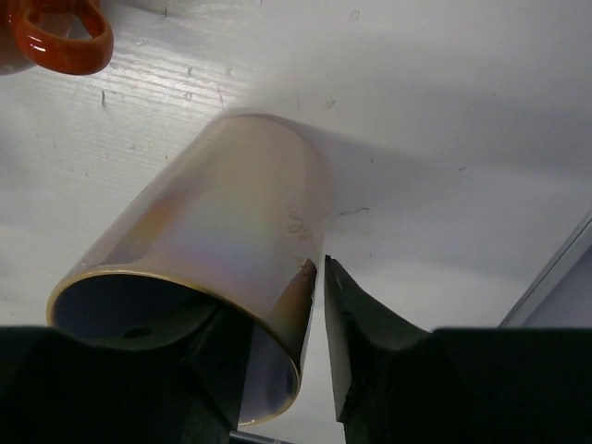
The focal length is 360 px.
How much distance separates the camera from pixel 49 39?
0.122 meters

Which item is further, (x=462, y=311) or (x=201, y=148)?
(x=462, y=311)

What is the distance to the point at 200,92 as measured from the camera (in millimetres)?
182

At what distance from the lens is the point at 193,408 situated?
63 mm

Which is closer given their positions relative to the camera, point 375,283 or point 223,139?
point 223,139

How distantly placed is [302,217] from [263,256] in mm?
36

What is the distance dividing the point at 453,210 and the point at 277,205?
0.367 feet

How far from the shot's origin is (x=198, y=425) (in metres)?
0.074

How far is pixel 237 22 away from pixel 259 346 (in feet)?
0.451

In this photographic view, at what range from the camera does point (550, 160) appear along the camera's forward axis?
0.578 ft

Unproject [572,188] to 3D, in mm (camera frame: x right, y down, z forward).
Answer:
(137, -16, 183)

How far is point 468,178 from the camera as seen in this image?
0.619 ft

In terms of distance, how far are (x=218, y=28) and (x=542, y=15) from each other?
0.442 ft

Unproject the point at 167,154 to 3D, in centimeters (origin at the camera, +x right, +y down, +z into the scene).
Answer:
(-7.8, -3.7, 20.8)

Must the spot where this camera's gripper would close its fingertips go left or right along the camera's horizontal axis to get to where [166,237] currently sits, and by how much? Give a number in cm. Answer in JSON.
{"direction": "left", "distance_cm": 3.7}

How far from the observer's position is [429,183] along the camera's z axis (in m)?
0.193

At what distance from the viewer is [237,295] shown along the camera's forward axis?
10.1cm

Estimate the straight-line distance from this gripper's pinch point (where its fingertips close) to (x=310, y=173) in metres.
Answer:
0.049

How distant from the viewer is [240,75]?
0.174 m

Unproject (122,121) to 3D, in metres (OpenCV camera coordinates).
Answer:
(-0.100, -0.054, 0.199)

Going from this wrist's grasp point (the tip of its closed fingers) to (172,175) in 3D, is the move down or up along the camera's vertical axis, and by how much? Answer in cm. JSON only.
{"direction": "up", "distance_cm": 3.7}

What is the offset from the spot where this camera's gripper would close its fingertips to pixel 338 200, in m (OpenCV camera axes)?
(0.025, -0.030, 0.059)

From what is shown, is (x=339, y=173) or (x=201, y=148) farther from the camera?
(x=339, y=173)

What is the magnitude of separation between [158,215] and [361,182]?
0.372 feet

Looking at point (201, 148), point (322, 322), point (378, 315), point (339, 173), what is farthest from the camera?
point (322, 322)

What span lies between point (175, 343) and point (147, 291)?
8.5cm

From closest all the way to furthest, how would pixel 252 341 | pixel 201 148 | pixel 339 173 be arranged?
pixel 252 341, pixel 201 148, pixel 339 173
